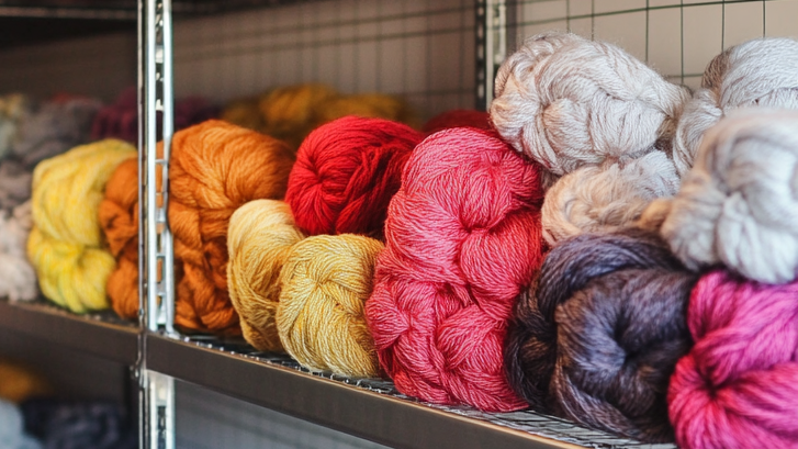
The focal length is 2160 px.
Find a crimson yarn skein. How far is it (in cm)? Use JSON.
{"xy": [457, 267], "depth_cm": 145.2}
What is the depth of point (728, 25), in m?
1.742
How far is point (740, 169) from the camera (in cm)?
121.2
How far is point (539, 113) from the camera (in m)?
1.435
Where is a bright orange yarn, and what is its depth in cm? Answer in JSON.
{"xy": [210, 209], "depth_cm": 177.6}
